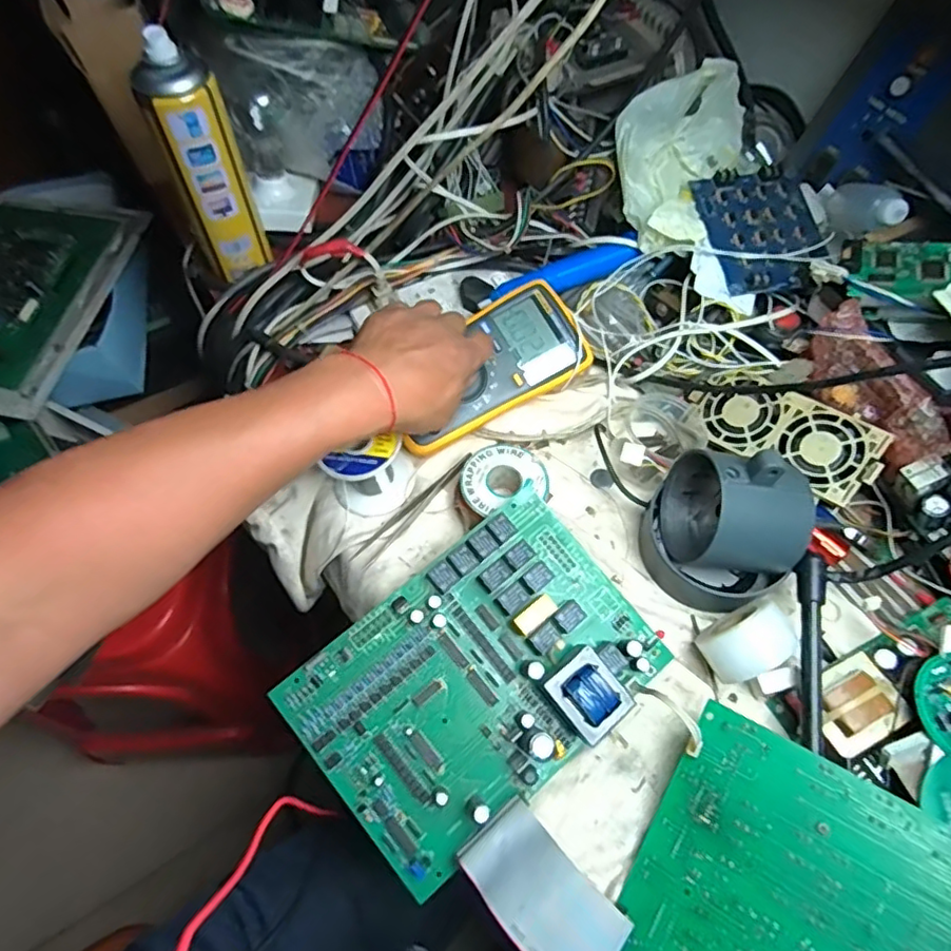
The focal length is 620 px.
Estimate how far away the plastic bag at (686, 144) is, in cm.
59.6
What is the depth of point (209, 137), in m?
0.536
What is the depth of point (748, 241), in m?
0.556
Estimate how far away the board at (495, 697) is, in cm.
41.7
